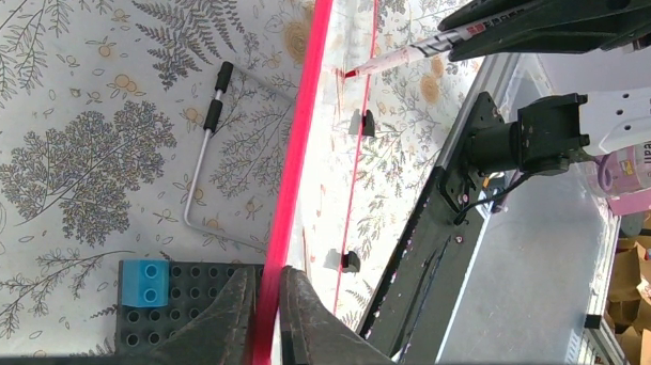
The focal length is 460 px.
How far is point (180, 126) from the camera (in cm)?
37.0
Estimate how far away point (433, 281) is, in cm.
56.6
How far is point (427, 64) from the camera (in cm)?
59.7
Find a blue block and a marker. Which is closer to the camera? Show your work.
Blue block: pixel (142, 275), depth ≈ 31.5 cm
Marker: pixel (442, 42), depth ≈ 24.2 cm
Comparison: 24.2 < 31.5
Closer to the camera: marker
